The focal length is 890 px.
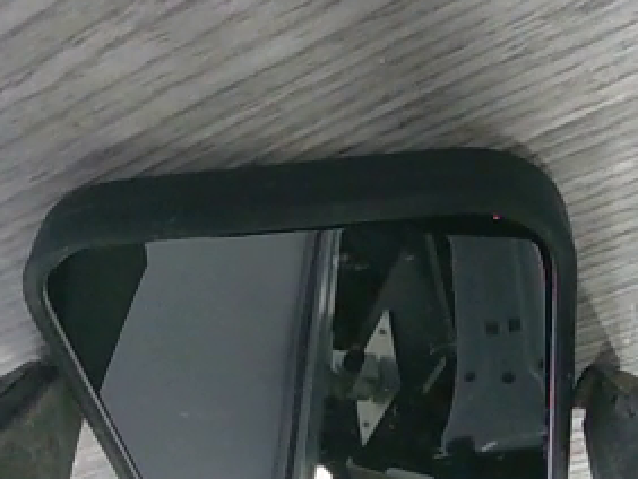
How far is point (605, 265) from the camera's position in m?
0.129

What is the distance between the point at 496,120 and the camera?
11.4 centimetres

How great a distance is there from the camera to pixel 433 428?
0.456 ft

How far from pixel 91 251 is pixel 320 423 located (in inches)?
1.79

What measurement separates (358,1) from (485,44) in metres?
0.016

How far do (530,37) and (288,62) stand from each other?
2.9 cm

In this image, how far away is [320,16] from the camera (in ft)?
0.345

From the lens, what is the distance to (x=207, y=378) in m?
0.135

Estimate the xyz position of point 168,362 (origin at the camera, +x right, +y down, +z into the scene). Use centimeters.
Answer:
(-2.2, 1.8, 13.3)

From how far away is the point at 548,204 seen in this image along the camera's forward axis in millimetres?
114

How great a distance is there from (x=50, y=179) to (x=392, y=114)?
0.047 m

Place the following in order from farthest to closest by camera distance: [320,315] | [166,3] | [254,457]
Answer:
[254,457] → [320,315] → [166,3]

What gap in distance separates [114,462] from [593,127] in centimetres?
9.4

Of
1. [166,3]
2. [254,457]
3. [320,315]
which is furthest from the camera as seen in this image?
[254,457]

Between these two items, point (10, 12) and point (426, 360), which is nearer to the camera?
point (10, 12)

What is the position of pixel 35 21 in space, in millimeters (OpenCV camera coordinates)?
(-34, -26, 107)

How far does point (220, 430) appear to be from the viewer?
5.61 inches

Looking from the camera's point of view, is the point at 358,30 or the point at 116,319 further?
the point at 116,319

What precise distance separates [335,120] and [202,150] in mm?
18

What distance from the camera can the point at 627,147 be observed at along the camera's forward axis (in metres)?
0.115

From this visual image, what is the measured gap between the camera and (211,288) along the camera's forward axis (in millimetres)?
123

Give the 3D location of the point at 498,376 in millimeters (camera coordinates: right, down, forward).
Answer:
(27, 20, 131)
